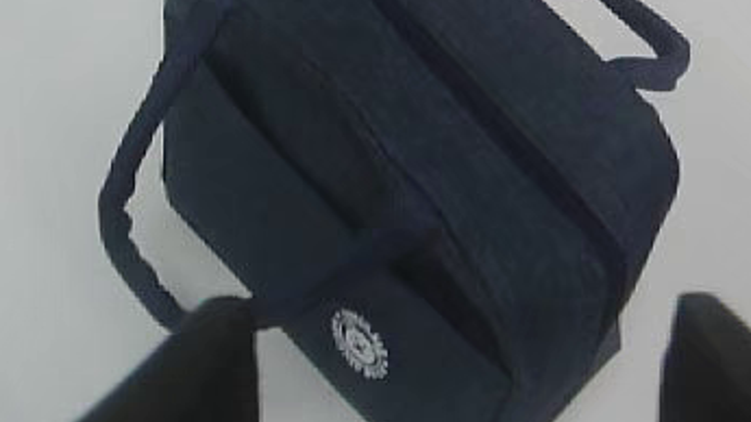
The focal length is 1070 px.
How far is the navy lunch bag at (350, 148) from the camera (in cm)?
40.8
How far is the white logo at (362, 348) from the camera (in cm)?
44.9
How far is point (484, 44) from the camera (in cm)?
39.7
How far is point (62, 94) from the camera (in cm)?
58.5
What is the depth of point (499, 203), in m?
0.373
